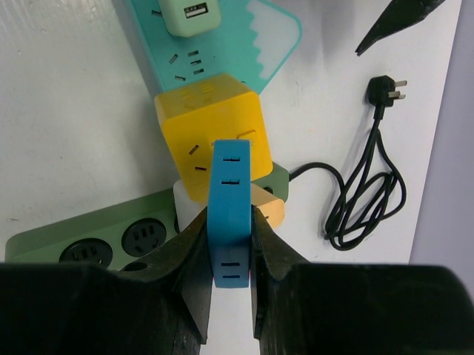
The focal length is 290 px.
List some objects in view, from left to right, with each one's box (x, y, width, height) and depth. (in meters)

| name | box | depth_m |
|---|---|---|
| green power strip | [5, 189, 172, 81] | 0.227 |
| teal power strip | [127, 0, 174, 94] | 0.210 |
| yellow plug adapter | [155, 74, 118, 128] | 0.161 |
| light green USB adapter | [158, 0, 63, 38] | 0.153 |
| green power strip | [253, 162, 36, 40] | 0.303 |
| black power cord | [290, 76, 117, 175] | 0.422 |

